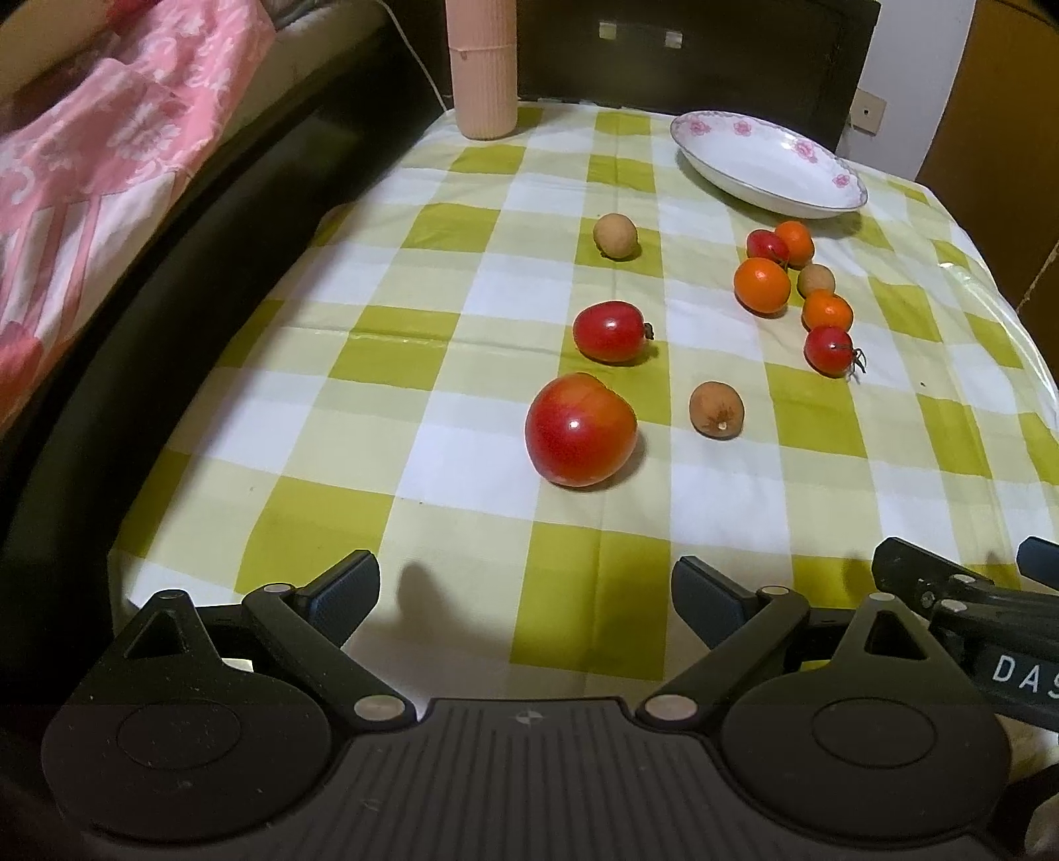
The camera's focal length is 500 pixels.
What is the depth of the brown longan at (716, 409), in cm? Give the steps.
True size ≈ 2.6 cm
Edges: (716, 381), (716, 439)
Size in pixels = 439 - 381 = 58 px
Depth = focal length * true size / size in pixels = 500 * 2.6 / 58 = 22.4 cm
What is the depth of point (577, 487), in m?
0.20
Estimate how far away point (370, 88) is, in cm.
42.3
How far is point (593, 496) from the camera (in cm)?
20.2
